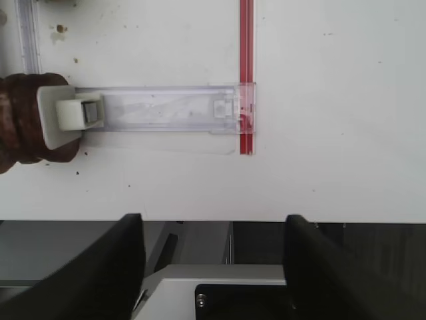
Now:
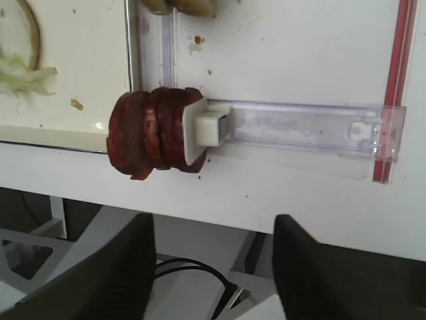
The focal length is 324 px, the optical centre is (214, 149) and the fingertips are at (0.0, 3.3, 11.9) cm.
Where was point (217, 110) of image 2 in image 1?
[86, 96]
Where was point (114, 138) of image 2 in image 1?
out of view
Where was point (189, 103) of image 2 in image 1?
[46, 85]
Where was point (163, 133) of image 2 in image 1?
[20, 118]
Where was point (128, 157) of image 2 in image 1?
out of view
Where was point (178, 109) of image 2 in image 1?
[33, 91]
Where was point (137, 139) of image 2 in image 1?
out of view
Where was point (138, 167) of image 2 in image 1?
out of view
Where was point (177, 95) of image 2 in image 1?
[35, 79]
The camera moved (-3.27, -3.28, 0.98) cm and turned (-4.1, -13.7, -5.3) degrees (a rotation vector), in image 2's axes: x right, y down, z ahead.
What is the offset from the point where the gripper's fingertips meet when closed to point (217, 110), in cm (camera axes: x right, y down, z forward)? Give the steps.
Match in image 1: (86, 96)
Lens distortion: small
Without the rotation = (86, 96) rotated by (4.1, 13.7, 5.3) degrees = (174, 68)
Shift in x = 174 - 217 = -43 px
Pixels from centre = 174 - 214 = -40 px
Depth = (focal length × move right - pixels from centre × move ahead) / shift = (324 × (-3.27) - (-40) × 0.98) / (-43) = (-1059.48 - (-39.2)) / (-43) = -1020.28 / (-43) = 23.7 cm
Right of the camera = (x - centre x) × depth / focal length = (217 - 214) × 23.7 / 324 = 0.2 cm
Down from the camera = (y - centre y) × depth / focal length = (110 - 149) × 23.7 / 324 = -2.9 cm
From the fingertips = (right, down, depth) - fingertips = (0.2, -2.9, 23.7) - (0.0, 3.3, 11.9) = (0.2, -6.2, 11.8) cm
Between the fingers? no
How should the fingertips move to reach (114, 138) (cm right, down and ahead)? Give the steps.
Match in image 1: out of view, so can't triangulate
Depth by eye ≈ 19.8 cm
Right of the camera = (x - centre x) × depth / focal length = (114 - 214) × 19.8 / 324 = -6.1 cm
Down from the camera = (y - centre y) × depth / focal length = (138 - 149) × 19.8 / 324 = -0.7 cm
From the fingertips = (right, down, depth) - fingertips = (-6.1, -0.7, 19.8) - (0.0, 3.3, 11.9) = (-6.1, -4.0, 7.9) cm
Between the fingers? no
